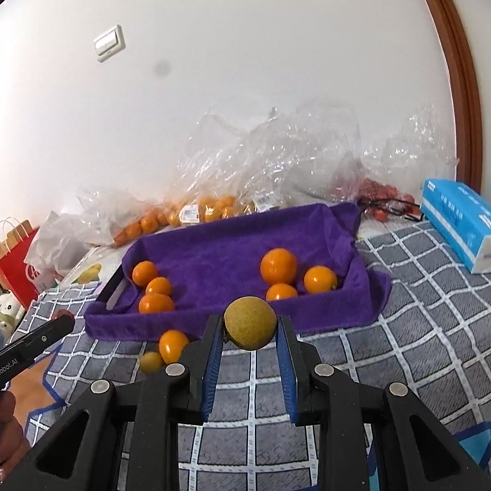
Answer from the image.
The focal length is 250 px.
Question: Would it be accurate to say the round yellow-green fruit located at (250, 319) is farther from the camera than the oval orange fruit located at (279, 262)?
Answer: no

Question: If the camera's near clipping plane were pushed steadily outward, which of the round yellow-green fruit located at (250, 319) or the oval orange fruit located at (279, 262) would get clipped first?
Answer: the round yellow-green fruit

